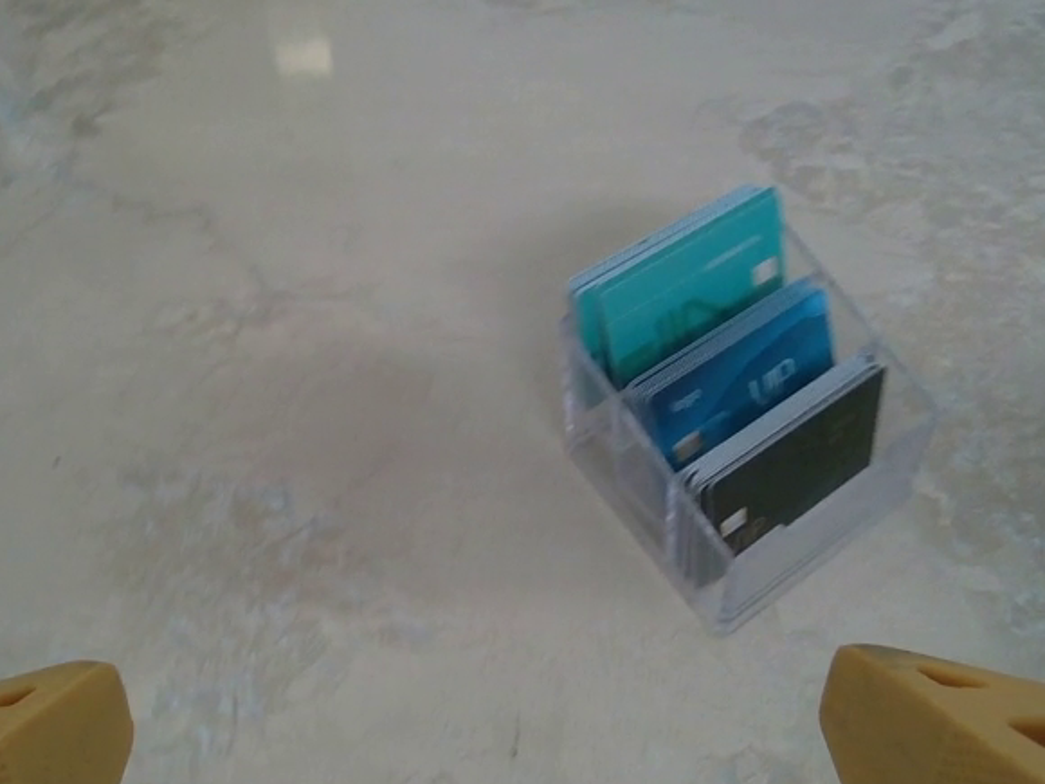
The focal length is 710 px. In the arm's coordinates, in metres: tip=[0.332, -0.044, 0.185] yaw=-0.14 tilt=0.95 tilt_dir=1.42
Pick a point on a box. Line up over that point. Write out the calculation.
Box: pixel (609, 446)
Spot straight below the gripper: (456, 759)
Gap right in the image: about 0.057 m
Gap up in the image: about 0.109 m
Image right, in the arm's axes = (cos(yaw), sin(yaw)) = (cos(-0.14), sin(-0.14)) = (0.990, -0.140)
Image up, in the arm's axes = (-sin(yaw), cos(yaw)) = (0.140, 0.990)
Move = gap right * image right + gap up * image up = 0.057 * (0.990, -0.140) + 0.109 * (0.140, 0.990) = (0.072, 0.100) m
New position = tip + move = (0.332, -0.044) + (0.072, 0.100) = (0.404, 0.056) m
Length of the move = sqrt(0.072^2 + 0.100^2) = 0.123 m
Already lined up (within 0.02 m)? 0.123 >= 0.02, so no
